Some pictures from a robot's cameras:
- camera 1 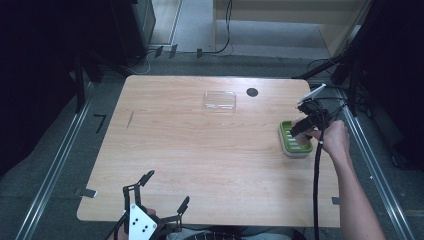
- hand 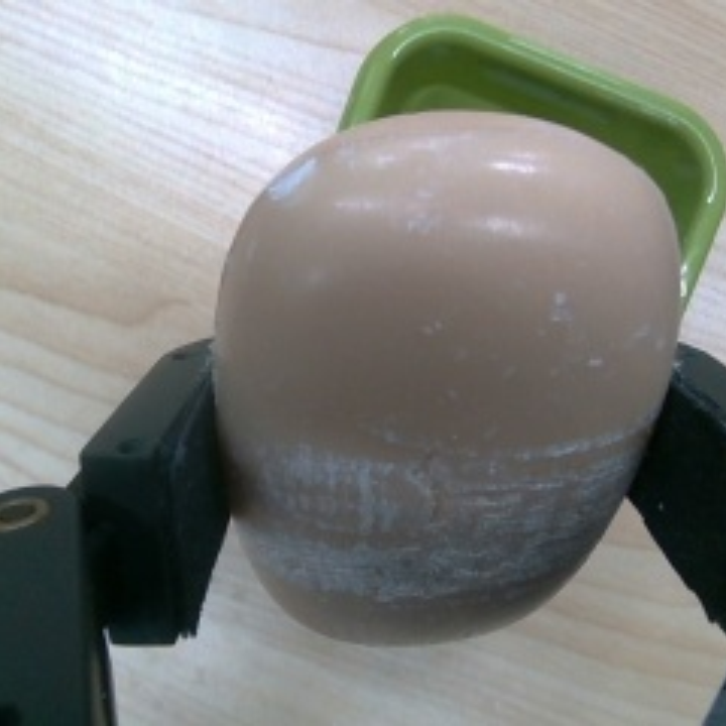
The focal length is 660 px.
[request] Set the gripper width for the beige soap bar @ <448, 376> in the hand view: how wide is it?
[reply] The beige soap bar @ <448, 376> in the hand view is roughly 5.8 cm across.
